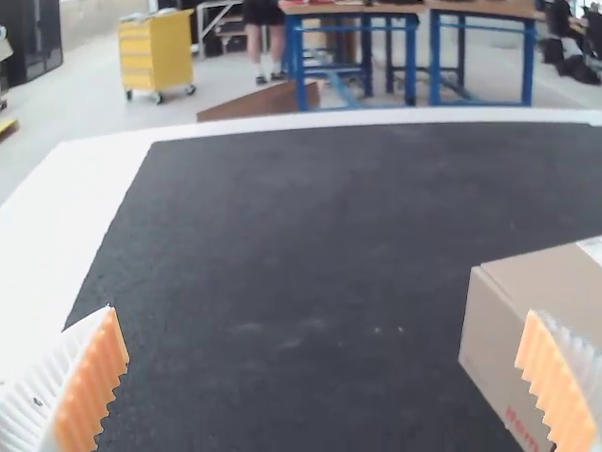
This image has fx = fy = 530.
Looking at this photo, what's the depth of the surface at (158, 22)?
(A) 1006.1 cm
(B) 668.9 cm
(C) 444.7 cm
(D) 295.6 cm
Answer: (C) 444.7 cm
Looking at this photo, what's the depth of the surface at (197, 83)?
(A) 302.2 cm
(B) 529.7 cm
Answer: (B) 529.7 cm
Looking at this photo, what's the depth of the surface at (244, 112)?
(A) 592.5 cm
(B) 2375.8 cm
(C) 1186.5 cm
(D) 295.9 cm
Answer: (D) 295.9 cm
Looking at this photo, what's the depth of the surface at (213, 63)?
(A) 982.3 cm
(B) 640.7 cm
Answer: (B) 640.7 cm
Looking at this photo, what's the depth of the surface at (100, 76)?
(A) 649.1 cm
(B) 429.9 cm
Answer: (A) 649.1 cm
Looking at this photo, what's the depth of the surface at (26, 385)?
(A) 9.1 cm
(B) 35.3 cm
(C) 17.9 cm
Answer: (A) 9.1 cm
